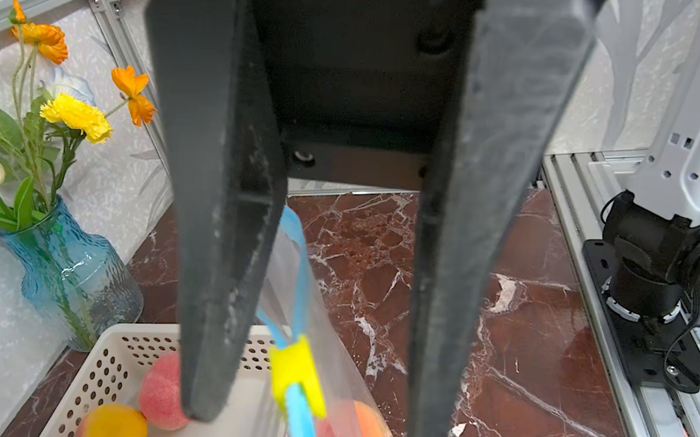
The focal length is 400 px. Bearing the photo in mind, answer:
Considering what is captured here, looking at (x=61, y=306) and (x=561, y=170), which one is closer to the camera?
(x=61, y=306)

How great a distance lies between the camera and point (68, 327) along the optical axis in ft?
1.712

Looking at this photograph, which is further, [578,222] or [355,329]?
[578,222]

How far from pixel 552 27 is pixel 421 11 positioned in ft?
0.076

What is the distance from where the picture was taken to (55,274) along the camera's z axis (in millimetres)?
489

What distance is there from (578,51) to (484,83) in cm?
1.6

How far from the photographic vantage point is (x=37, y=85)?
0.566m

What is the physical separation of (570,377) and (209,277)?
47.9 centimetres

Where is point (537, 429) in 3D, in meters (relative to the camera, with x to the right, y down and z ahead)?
(0.184, 0.197, 0.412)

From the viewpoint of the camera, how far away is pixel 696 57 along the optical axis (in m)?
0.340

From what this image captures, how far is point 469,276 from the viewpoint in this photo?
0.074 m

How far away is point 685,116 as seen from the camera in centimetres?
35.5

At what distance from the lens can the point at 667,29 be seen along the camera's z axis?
0.634m

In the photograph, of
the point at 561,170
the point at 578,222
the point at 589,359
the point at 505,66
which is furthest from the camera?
the point at 561,170

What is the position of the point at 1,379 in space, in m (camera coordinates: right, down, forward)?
(-0.480, 0.208, 0.500)

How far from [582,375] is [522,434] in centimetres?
9.7

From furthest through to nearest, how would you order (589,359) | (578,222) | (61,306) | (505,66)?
(578,222) > (61,306) > (589,359) > (505,66)

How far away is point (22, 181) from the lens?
430 millimetres

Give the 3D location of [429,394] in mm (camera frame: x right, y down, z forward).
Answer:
(14, 29, 72)

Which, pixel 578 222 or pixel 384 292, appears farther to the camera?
pixel 578 222

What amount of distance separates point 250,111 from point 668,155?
40.5 cm

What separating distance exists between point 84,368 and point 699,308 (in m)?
0.656

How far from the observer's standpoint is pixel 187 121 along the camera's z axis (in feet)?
0.255
